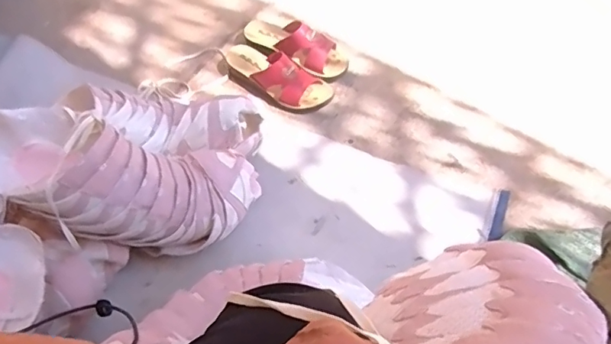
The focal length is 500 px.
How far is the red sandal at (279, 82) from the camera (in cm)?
98.8
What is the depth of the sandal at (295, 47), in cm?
102.6
